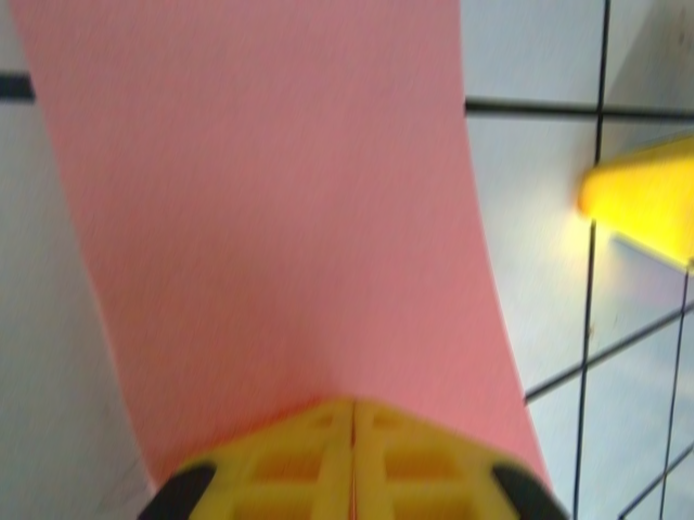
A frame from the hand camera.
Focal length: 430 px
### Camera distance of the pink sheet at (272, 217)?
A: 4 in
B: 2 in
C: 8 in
A

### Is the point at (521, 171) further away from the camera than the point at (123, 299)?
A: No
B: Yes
B

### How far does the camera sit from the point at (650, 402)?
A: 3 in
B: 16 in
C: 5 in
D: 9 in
D

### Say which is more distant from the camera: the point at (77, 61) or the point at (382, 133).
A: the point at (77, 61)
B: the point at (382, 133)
B

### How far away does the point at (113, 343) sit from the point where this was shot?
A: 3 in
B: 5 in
A

